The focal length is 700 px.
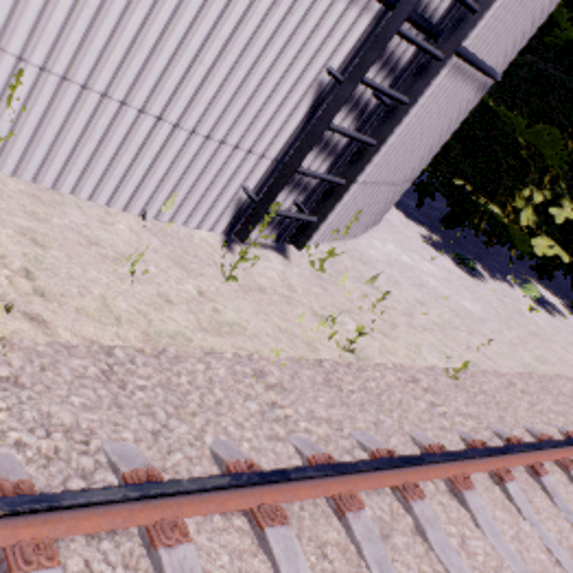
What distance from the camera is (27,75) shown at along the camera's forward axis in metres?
5.17

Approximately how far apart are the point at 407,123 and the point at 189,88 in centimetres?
324

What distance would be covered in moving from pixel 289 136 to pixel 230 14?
1.59 m

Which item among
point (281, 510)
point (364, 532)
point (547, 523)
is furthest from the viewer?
point (547, 523)

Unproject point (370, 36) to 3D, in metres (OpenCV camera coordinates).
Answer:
(0.76, -2.34, 6.56)

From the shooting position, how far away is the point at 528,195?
503 inches

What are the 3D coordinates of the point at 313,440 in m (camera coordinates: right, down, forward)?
(0.17, 1.09, 5.10)

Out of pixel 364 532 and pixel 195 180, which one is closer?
pixel 364 532

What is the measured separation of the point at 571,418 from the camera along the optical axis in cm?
906

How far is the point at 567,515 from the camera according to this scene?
267 inches

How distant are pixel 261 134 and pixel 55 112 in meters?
2.02

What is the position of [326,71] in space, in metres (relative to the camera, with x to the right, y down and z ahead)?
(0.35, -2.02, 6.53)

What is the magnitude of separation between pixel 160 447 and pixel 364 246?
258 inches

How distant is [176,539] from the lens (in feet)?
11.4

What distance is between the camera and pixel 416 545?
4.92m

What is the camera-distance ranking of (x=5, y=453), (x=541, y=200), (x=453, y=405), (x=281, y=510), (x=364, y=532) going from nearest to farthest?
(x=5, y=453) → (x=281, y=510) → (x=364, y=532) → (x=453, y=405) → (x=541, y=200)

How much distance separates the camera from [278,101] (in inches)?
256

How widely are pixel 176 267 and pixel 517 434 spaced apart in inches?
157

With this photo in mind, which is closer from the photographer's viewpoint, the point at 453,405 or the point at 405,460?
the point at 405,460

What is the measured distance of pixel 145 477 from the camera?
3.63 m

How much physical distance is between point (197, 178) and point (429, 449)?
10.4 ft

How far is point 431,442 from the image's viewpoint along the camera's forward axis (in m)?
6.08

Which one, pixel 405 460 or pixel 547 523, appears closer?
pixel 405 460
